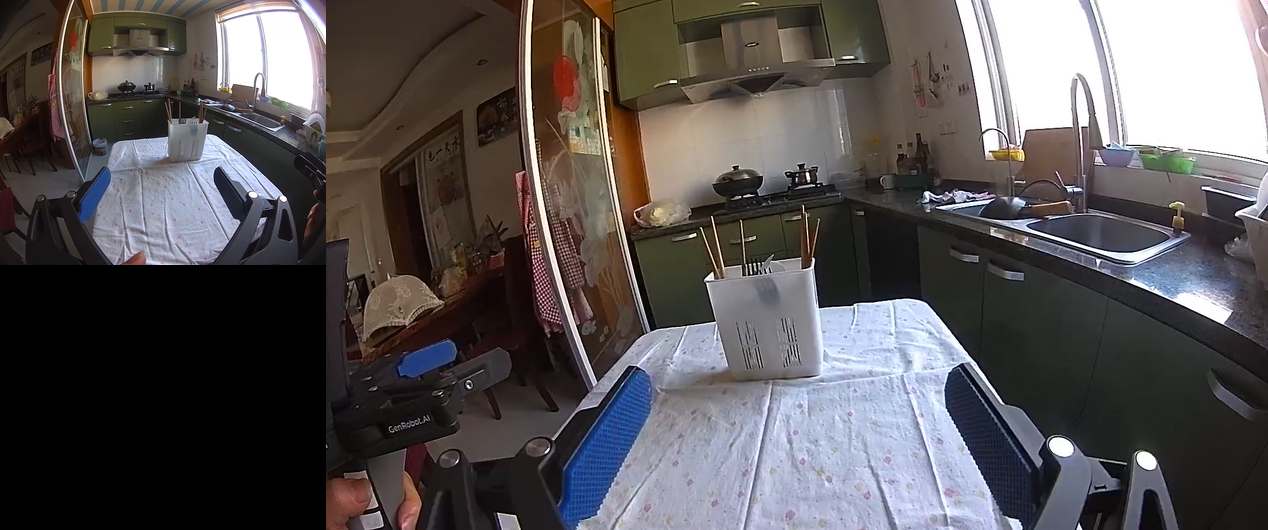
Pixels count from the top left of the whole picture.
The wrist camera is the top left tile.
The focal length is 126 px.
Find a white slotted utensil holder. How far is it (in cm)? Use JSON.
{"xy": [188, 140], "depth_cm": 44.7}
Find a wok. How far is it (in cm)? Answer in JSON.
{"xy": [126, 87], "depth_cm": 190.2}
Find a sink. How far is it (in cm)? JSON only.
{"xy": [258, 120], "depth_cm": 94.8}
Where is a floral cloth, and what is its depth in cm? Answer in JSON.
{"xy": [163, 200], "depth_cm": 31.3}
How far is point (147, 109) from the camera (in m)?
2.007
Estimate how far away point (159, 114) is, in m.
2.107
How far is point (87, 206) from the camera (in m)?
0.065
